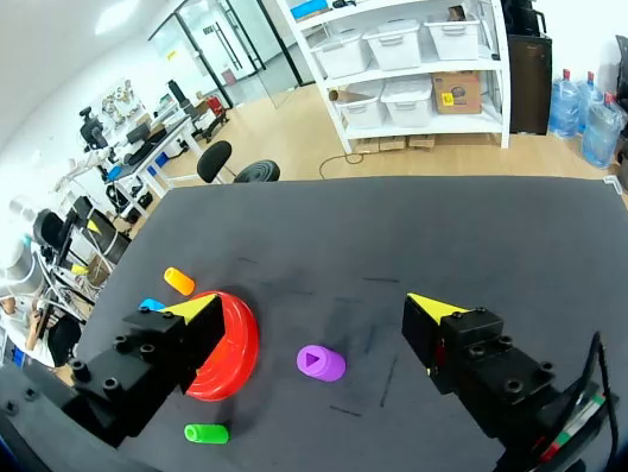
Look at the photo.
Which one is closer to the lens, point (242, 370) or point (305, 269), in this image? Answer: The nearer one is point (242, 370).
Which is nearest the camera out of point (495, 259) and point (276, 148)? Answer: Point (495, 259) sits closer.
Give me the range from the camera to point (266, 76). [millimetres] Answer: Estimated at 3220 millimeters.
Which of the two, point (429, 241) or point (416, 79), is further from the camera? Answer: Point (416, 79) is the more distant one.
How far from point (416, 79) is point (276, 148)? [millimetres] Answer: It's about 1406 millimeters.
